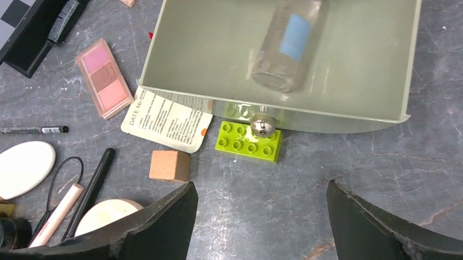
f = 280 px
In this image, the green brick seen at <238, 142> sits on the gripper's left.
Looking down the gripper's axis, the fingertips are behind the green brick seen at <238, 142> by 110 mm.
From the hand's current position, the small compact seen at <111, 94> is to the left.
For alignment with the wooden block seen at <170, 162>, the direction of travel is left.
